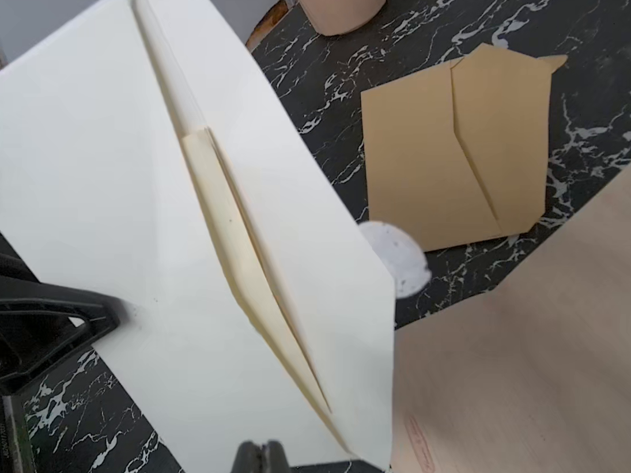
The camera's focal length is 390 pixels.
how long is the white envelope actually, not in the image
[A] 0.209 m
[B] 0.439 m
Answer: A
